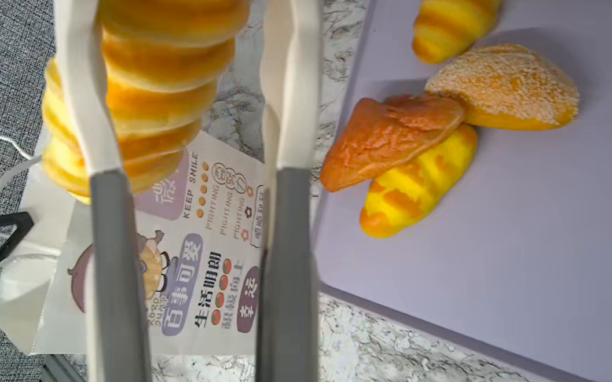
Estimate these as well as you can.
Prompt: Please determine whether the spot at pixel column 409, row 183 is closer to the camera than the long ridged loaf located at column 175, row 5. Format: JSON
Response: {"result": false}

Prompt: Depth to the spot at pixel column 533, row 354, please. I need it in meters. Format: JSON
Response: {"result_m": 0.351}

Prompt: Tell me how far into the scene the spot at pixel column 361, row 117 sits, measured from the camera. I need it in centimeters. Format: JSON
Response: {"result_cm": 40.6}

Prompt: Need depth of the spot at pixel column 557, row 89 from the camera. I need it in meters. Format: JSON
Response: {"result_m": 0.356}

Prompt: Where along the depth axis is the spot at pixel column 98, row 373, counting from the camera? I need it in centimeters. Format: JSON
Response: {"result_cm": 6.0}

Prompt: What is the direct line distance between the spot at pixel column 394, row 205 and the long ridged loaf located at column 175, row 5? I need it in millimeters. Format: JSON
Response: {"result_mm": 324}

